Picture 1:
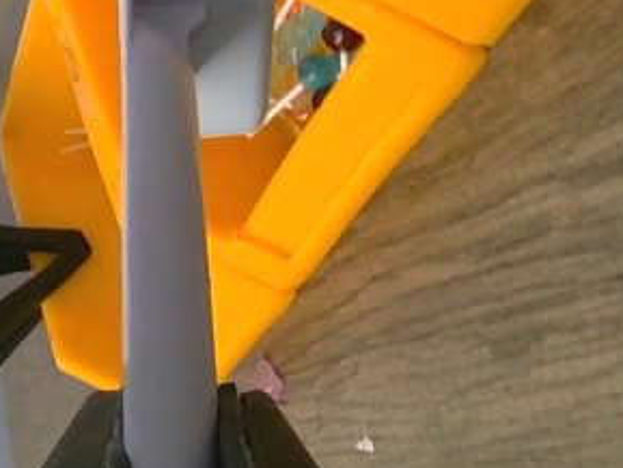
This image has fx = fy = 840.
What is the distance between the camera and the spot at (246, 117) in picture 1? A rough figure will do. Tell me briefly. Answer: Roughly 15 cm.
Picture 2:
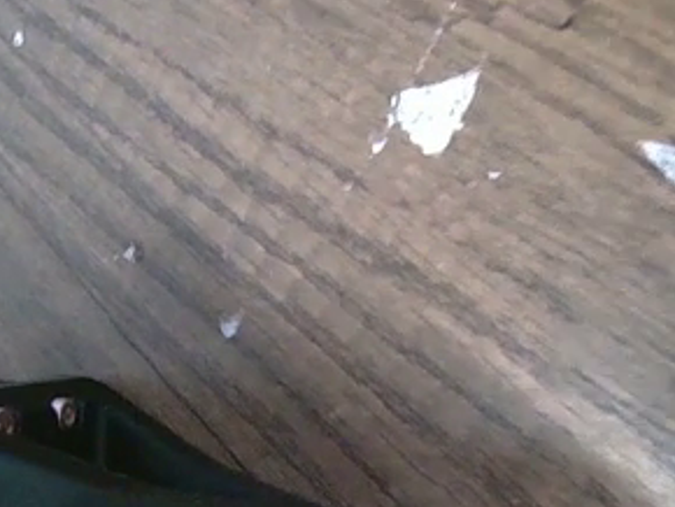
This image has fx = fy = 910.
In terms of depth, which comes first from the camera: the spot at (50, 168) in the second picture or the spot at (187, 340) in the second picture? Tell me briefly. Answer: The spot at (187, 340) in the second picture is closest.
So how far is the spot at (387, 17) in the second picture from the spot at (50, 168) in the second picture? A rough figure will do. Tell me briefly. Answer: The distance is about 10 cm.
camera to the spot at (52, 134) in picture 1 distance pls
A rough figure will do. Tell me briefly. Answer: I'd estimate 43 cm.
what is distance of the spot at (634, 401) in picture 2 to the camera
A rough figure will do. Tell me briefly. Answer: The depth is 13 cm.
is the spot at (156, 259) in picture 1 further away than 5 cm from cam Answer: Yes
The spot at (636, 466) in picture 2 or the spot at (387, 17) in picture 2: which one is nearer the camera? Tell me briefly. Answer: The nearer one is the spot at (636, 466) in picture 2.
